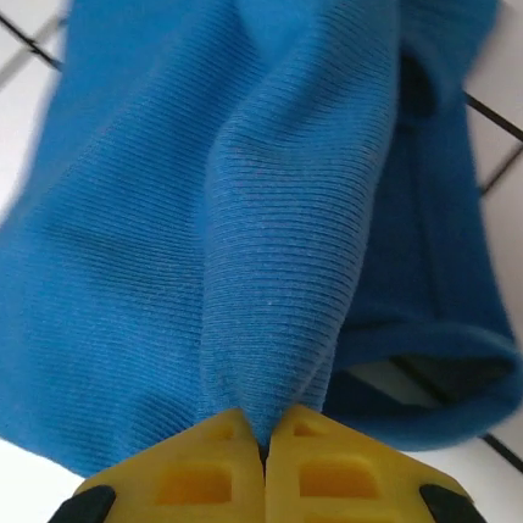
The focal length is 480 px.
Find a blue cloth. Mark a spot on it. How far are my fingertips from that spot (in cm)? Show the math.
Where the fingertips would meet: pixel (262, 435), depth ~ 9.3 cm
Blue cloth: pixel (254, 142), depth ~ 10.2 cm
Ahead = object depth - fingertip depth = 10.2 - 9.3 = 0.9 cm
Right of the fingertips ~ -0.2 cm
Down from the fingertips ~ -5.9 cm
Distance = sqrt(ahead**2 + right**2 + down**2) = sqrt(0.9**2 + (-0.2)**2 + (-5.9)**2) = 6.0 cm
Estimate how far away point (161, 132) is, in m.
0.14
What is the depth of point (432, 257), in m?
0.18
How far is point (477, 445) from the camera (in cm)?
17.0
